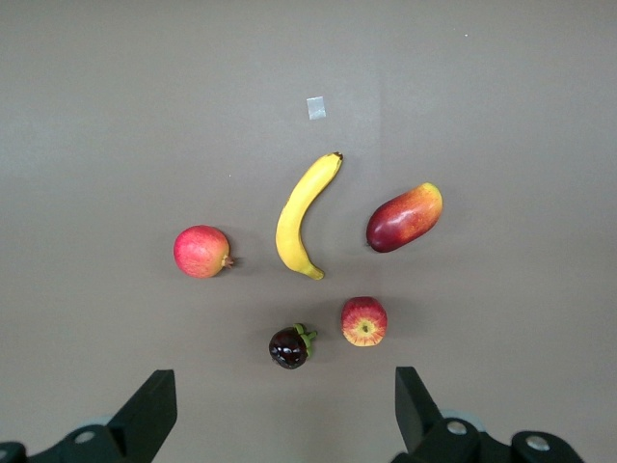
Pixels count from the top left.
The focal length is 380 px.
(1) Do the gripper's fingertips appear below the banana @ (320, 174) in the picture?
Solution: yes
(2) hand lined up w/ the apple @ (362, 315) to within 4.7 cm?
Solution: no
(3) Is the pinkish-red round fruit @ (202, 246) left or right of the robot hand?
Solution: left
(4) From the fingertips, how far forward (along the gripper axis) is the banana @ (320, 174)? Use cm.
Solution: 36.8 cm
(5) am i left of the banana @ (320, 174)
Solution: yes
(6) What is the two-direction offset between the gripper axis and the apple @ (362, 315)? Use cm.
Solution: right by 8.2 cm, down by 8.2 cm
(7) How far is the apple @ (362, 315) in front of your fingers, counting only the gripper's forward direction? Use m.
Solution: 0.356 m
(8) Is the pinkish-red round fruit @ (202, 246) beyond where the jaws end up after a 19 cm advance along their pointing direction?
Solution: yes
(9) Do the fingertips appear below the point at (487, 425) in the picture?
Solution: no
